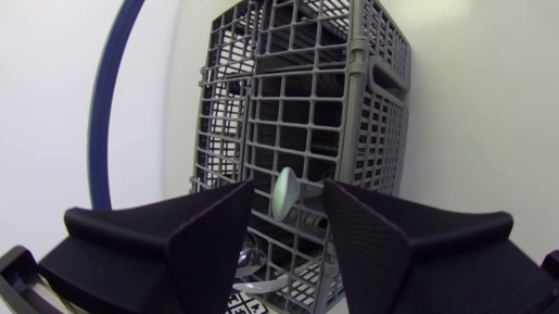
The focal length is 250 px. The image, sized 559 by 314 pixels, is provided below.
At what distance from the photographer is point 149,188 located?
57.5 centimetres

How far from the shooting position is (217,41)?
191mm

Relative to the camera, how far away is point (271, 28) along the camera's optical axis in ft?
0.46

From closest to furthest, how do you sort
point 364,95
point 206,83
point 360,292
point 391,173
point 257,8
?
1. point 360,292
2. point 364,95
3. point 257,8
4. point 391,173
5. point 206,83

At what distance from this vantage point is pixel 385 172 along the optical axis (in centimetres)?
16.6

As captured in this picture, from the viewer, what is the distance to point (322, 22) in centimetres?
12.4

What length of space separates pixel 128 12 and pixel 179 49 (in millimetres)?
537

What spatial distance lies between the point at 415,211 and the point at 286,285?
0.336 feet

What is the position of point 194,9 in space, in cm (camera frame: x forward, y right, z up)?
(50.5, -21.7, 35.9)

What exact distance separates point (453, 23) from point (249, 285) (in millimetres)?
261

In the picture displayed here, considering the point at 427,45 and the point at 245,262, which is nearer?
the point at 245,262

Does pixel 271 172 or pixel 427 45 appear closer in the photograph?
pixel 271 172

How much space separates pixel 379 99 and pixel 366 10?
5.5cm

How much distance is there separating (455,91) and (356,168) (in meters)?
0.13

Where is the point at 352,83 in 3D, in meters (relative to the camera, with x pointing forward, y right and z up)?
(0.110, 0.035, 0.035)

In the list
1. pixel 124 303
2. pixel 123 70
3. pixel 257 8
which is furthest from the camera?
pixel 123 70

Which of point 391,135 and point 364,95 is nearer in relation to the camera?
point 364,95

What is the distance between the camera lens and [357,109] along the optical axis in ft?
0.36

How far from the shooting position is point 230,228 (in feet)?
0.29

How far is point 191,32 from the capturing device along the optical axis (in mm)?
502

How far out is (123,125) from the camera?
1.700 feet

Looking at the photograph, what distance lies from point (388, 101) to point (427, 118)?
0.207ft

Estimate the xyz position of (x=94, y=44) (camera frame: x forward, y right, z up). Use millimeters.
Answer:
(433, -463, 257)
